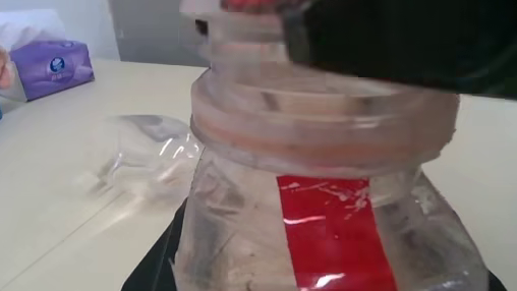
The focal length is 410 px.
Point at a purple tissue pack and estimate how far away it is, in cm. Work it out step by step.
Location: (51, 67)
Edge pixels: (34, 42), (51, 94)
Apparent size = √((51 - 34)² + (94 - 42)²) = 55 px
True size ≈ 8.4 cm
Distance from the camera = focal length · true size / apparent size = 410 · 8.4 / 55 = 62.6 cm
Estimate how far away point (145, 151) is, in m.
0.333
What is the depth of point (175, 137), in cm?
32.4
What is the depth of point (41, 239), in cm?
30.1
